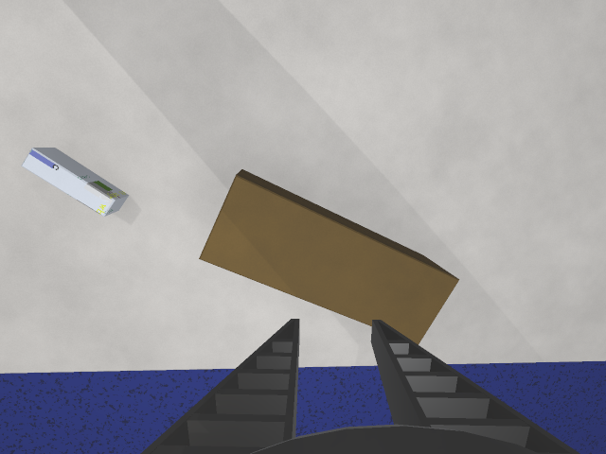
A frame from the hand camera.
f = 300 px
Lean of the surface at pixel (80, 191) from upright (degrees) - 90°
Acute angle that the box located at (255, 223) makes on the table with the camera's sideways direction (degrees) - 26°
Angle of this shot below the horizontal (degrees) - 74°
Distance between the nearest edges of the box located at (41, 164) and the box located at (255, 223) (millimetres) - 62 mm
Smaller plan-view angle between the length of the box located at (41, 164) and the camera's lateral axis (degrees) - 38°
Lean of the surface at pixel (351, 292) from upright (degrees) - 90°
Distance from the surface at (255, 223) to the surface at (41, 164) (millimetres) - 131 mm
